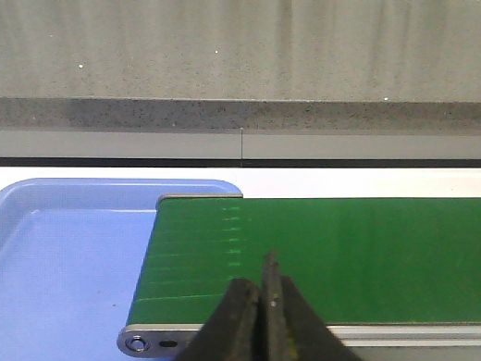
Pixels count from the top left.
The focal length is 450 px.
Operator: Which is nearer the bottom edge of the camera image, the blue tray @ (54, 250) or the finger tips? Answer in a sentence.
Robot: The finger tips are nearer the bottom of the camera image than the blue tray @ (54, 250).
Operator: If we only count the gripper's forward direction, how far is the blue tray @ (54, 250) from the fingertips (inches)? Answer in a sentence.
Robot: In the gripper's forward direction, the gap from the tips to the blue tray measures 12.3 inches.
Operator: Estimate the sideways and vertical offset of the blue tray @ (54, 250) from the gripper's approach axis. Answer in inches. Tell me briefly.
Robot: It's 7.8 inches left and 5.1 inches down.
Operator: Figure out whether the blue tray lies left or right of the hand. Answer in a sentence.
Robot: Relative to the end effector, the blue tray falls on the left.
